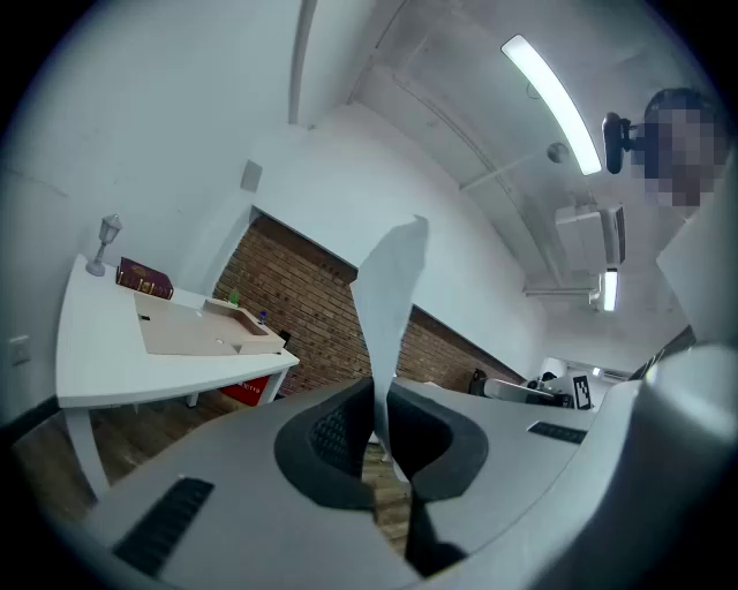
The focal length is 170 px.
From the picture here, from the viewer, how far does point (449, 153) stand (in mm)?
1551

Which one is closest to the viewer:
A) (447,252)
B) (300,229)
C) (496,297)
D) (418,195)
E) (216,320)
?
(216,320)

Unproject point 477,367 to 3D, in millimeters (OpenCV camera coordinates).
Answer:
(1629, 1114, 2272)

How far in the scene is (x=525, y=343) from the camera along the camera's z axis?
2.71 meters

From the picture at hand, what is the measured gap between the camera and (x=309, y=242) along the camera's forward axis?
1405mm

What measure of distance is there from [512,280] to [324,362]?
9.981ft

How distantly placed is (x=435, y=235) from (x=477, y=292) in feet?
3.17

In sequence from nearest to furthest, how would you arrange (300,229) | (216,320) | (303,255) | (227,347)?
1. (227,347)
2. (216,320)
3. (300,229)
4. (303,255)

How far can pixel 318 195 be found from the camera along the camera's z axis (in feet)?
4.15

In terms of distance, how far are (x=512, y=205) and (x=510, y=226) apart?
38.0 centimetres

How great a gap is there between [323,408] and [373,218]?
1556mm

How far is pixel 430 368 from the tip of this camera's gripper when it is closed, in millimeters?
2118

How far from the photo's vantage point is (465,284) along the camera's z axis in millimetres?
1925

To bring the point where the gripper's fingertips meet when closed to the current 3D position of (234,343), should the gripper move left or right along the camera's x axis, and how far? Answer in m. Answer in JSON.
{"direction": "left", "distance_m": 0.484}

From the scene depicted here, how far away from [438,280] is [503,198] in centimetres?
144.6

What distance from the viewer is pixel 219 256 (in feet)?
3.37

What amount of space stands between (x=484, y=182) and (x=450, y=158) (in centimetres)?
52.0

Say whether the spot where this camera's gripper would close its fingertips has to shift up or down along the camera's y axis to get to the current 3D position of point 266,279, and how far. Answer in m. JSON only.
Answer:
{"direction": "up", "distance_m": 0.169}

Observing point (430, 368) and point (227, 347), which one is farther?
point (430, 368)

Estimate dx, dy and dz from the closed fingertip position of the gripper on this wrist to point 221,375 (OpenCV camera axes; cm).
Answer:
(-38.1, 15.2, 22.5)

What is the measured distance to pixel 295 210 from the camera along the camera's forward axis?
1.21 meters

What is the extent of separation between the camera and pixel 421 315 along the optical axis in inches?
72.53

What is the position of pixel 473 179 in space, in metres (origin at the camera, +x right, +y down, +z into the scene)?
(1.250, -1.392, 1.702)

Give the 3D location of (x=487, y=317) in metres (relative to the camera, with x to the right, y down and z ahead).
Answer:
(1.616, 0.331, 2.131)

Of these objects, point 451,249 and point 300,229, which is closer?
point 300,229

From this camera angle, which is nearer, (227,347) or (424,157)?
(227,347)

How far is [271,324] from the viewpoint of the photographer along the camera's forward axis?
51.27 inches
